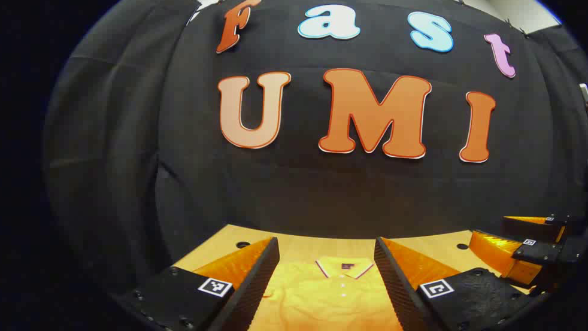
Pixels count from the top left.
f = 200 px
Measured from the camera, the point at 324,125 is 24.9 in away.
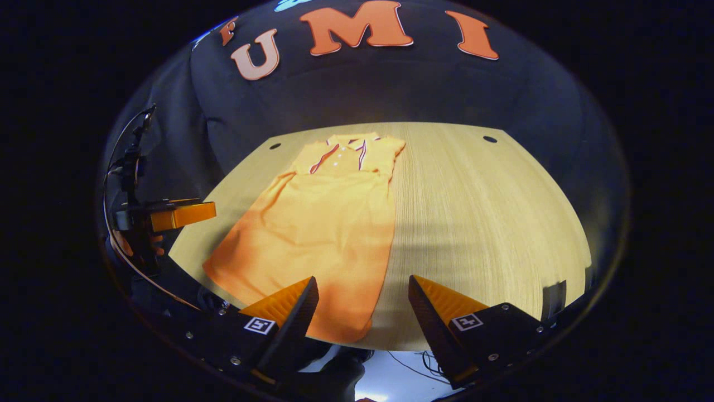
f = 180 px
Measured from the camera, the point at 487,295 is 6.4 in away.
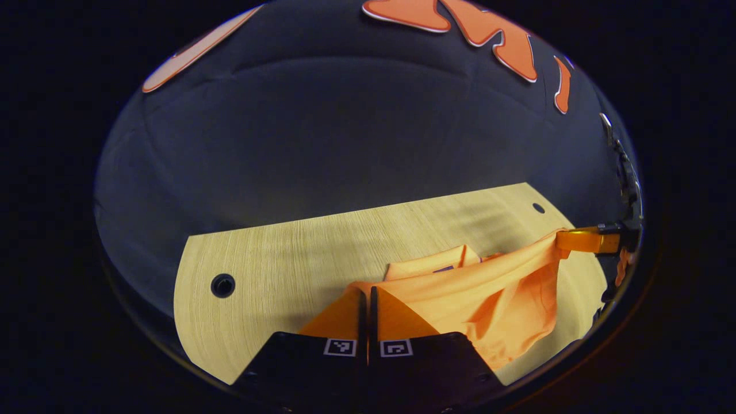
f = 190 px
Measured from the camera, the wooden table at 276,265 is 10.6 in away.
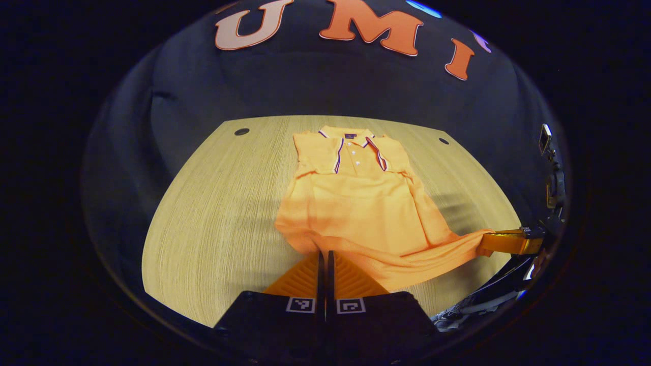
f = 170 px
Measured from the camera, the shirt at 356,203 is 11.9 in away.
